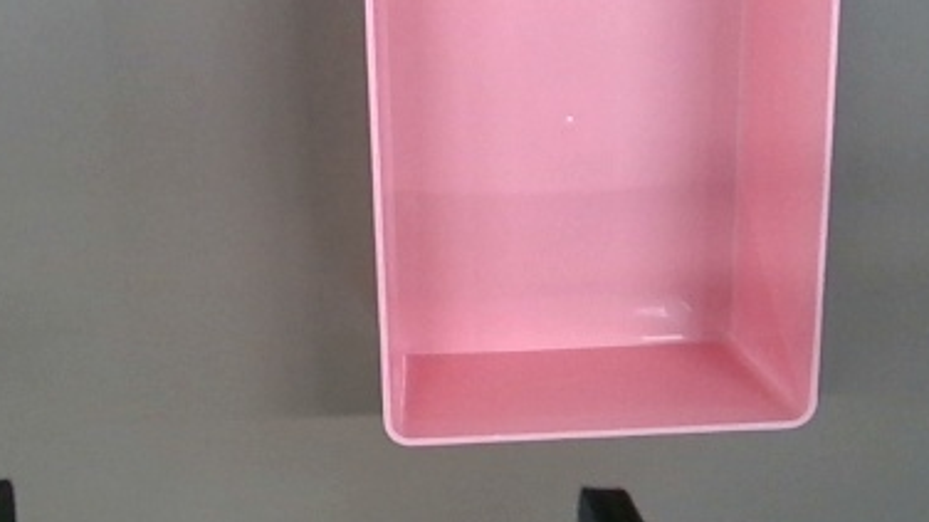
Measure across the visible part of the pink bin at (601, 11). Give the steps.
True size: about 25.5 cm
Opposite edges: (374, 145), (831, 126)
Size in pixels = sqrt((831 - 374)^2 + (145 - 126)^2) = 457 px
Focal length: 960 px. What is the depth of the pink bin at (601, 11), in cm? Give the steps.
Depth = focal length * true size / size in pixels = 960 * 25.5 / 457 = 53.6 cm
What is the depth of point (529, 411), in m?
0.550
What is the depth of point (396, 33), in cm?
58.2
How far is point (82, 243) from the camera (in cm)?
61.2
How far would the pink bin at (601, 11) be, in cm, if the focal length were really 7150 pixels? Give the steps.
Depth = focal length * true size / size in pixels = 7150 * 25.5 / 457 = 399.0 cm
